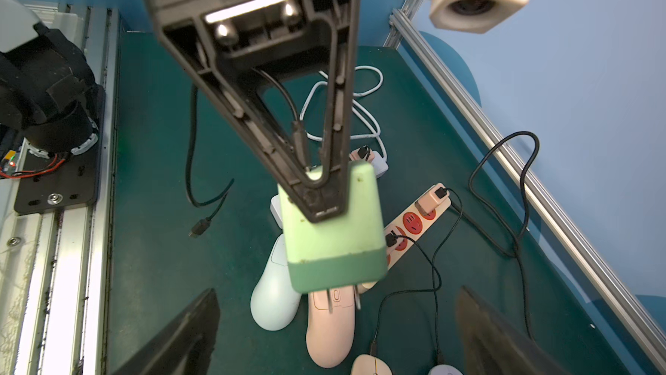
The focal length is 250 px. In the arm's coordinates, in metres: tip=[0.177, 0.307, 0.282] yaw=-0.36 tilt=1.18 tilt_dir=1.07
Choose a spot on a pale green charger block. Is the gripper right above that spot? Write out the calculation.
Pale green charger block: pixel (332, 232)
Going straight down, the gripper lands at: (256, 365)
Error right in the image: about -0.001 m
Error up in the image: about 0.028 m
Image right, in the arm's axes = (cos(yaw), sin(yaw)) = (cos(-0.36), sin(-0.36)) = (0.936, -0.352)
Image up, in the arm's axes = (-sin(yaw), cos(yaw)) = (0.352, 0.936)
Move = error right * image right + error up * image up = -0.001 * (0.936, -0.352) + 0.028 * (0.352, 0.936) = (0.009, 0.027) m
New position = tip + move = (0.177, 0.307) + (0.009, 0.027) = (0.186, 0.334) m
Distance to move = sqrt(0.009^2 + 0.027^2) = 0.028 m
Lined up (within 0.02 m)? 0.028 >= 0.02, so no
